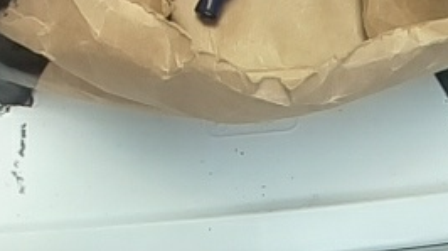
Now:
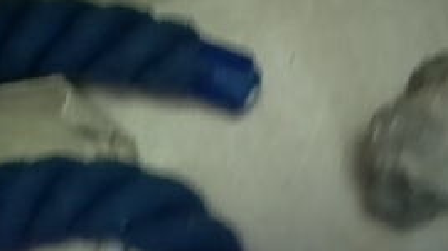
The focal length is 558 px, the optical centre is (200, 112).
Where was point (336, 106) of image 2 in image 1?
out of view
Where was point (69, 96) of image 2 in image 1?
out of view
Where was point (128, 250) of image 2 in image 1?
out of view
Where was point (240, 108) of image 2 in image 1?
out of view
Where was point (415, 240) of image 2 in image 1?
out of view
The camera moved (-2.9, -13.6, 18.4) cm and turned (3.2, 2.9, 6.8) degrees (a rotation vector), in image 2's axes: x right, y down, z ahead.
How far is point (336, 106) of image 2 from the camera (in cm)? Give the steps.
In image 1: out of view, so can't triangulate
Depth ≈ 12.4 cm
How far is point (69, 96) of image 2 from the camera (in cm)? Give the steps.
In image 1: out of view, so can't triangulate
Depth ≈ 11.3 cm
